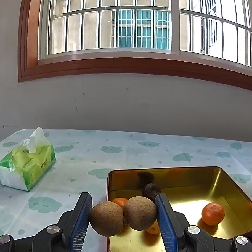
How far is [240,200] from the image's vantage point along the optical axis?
0.233 meters

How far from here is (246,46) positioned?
2.475ft

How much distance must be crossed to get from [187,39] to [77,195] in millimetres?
906

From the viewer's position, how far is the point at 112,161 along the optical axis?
1.420ft

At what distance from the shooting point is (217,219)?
213mm

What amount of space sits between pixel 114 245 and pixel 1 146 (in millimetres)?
553

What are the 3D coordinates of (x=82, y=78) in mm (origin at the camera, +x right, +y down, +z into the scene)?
(-192, -213, 719)

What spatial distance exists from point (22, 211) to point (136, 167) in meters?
0.280

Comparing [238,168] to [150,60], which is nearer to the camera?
[238,168]

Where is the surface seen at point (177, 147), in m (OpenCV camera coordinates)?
(0.166, 0.065, 0.526)

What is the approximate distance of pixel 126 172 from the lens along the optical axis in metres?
0.304

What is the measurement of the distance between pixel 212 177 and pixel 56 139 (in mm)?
500

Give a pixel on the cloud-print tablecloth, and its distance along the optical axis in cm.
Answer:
(45,203), 26.8 cm

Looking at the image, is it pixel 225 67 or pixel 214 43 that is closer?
pixel 225 67

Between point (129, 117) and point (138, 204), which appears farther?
point (129, 117)

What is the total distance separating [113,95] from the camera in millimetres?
724

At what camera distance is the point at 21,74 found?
73.0 cm

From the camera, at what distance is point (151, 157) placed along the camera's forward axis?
45.8 cm
